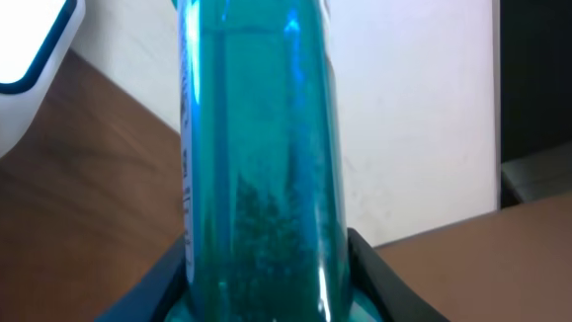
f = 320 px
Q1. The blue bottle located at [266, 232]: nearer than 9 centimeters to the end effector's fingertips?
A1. yes

